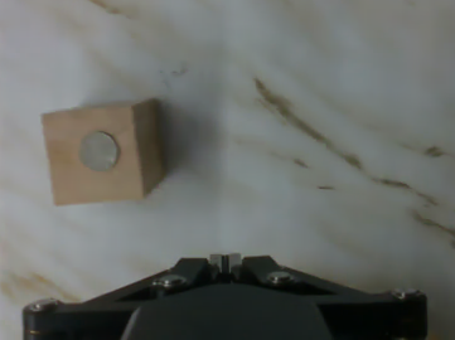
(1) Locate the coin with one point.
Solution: (98, 150)
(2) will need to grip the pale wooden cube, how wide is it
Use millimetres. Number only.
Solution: 77
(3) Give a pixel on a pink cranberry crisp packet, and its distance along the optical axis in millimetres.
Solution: pink cranberry crisp packet not found
